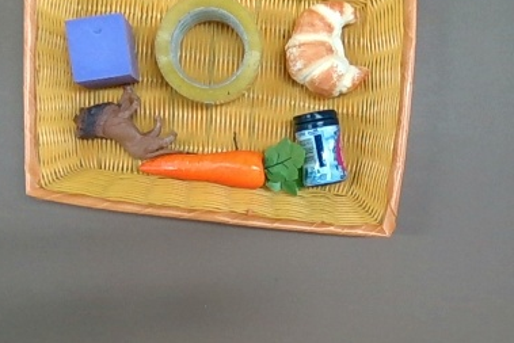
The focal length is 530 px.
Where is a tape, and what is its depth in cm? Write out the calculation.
Position in the image: (197, 8)
Edges: (155, 48), (261, 48)
Size in pixels = 261 - 155 = 106 px
Physical size ≈ 11.2 cm
Depth = focal length × physical size / size in pixels = 530 × 11.2 / 106 = 56.0 cm
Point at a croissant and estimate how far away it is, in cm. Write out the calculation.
Position in the image: (318, 63)
Edges: (314, 5), (333, 97)
Size in pixels = √((333 - 314)² + (97 - 5)²) = 94 px
Physical size ≈ 9.7 cm
Depth = focal length × physical size / size in pixels = 530 × 9.7 / 94 = 54.7 cm
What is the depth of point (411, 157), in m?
0.61
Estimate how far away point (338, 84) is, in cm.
56.1
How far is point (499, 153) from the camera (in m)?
0.60
